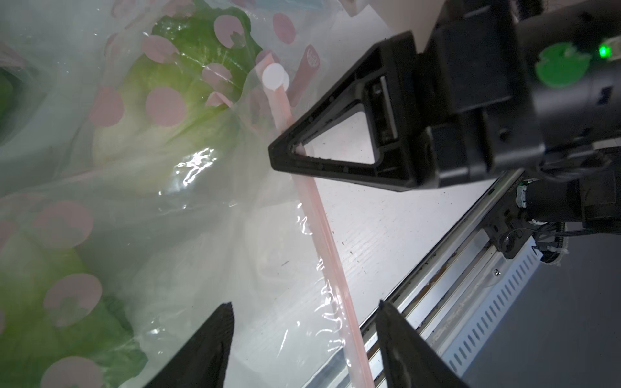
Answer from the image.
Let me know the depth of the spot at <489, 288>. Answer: Its depth is about 0.328 m.
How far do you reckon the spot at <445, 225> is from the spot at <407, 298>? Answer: roughly 0.118 m
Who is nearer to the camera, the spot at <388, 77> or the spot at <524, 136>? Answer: The spot at <524, 136> is closest.
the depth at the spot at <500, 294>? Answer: I'd estimate 0.332 m.
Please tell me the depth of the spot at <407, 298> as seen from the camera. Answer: About 0.296 m.
